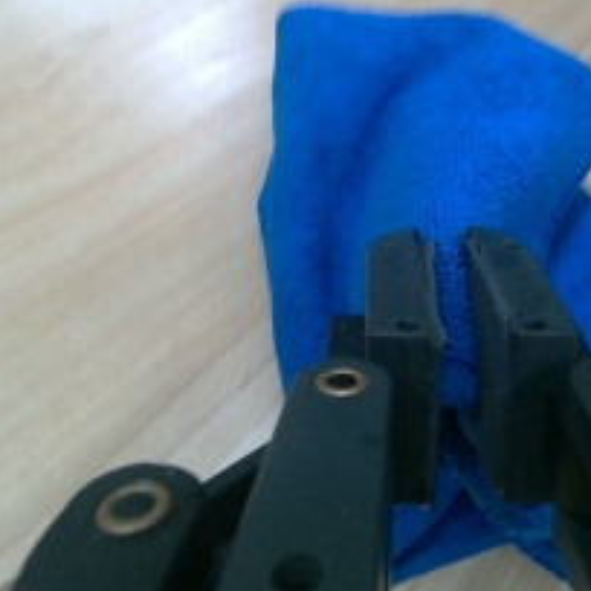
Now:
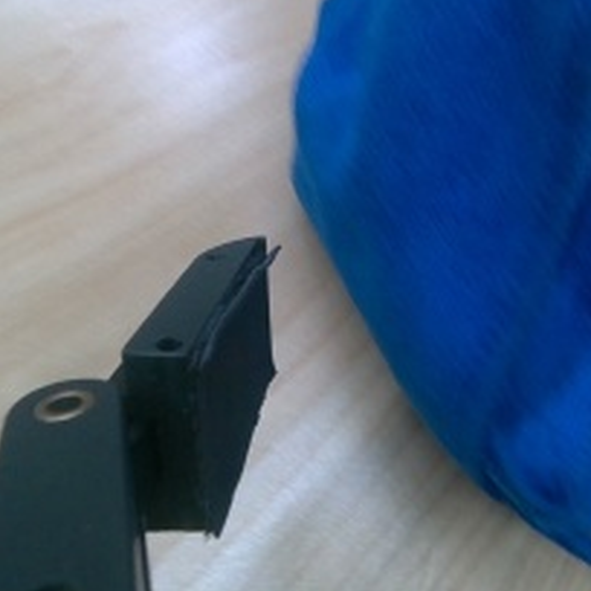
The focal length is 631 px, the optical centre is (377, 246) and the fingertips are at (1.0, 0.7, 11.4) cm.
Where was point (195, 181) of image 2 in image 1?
[172, 181]
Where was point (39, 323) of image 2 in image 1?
[16, 324]
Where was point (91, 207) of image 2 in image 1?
[70, 210]
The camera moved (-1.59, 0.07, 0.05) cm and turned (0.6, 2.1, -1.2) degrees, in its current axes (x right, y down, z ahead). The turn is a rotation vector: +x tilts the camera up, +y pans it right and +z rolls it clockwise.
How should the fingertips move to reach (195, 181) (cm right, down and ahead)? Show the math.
Match in image 1: (172, 181)
Lens distortion: small
Corrected for the turn = (172, 181) rotated by (-0.6, -2.1, 1.2) degrees = (148, 182)
Disparity in x = 148 - 195 = -47 px
Pixels from centre = 148 - 377 = -229 px
Depth = (focal length × move right - pixels from centre × move ahead) / disparity = (631 × (-1.59) - (-229) × 0.05) / (-47) = (-1003.29 - (-11.45)) / (-47) = -991.84 / (-47) = 21.1 cm
Right of the camera = (x - centre x) × depth / focal length = (195 - 377) × 21.1 / 631 = -6.1 cm
Down from the camera = (y - centre y) × depth / focal length = (181 - 246) × 21.1 / 631 = -2.2 cm
Offset = (right, down, depth) - fingertips = (-6.1, -2.2, 21.1) - (1.0, 0.7, 11.4) = (-7.1, -2.9, 9.7) cm
Would the fingertips close on that exact spot? no
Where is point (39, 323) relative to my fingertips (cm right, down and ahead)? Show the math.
Match in image 1: (16, 324)
Lens distortion: small
Corrected for the turn = (16, 324) rotated by (-0.6, -2.1, 1.2) degrees = (-18, 325)
Disparity in x = -18 - 39 = -57 px
Pixels from centre = -18 - 377 = -395 px
Depth = (focal length × move right - pixels from centre × move ahead) / disparity = (631 × (-1.59) - (-395) × 0.05) / (-57) = (-1003.29 - (-19.75)) / (-57) = -983.54 / (-57) = 17.3 cm
Right of the camera = (x - centre x) × depth / focal length = (39 - 377) × 17.3 / 631 = -9.3 cm
Down from the camera = (y - centre y) × depth / focal length = (323 - 246) × 17.3 / 631 = 2.1 cm
Offset = (right, down, depth) - fingertips = (-9.3, 2.1, 17.3) - (1.0, 0.7, 11.4) = (-10.3, 1.4, 5.9) cm
Would the fingertips close on that exact spot? no
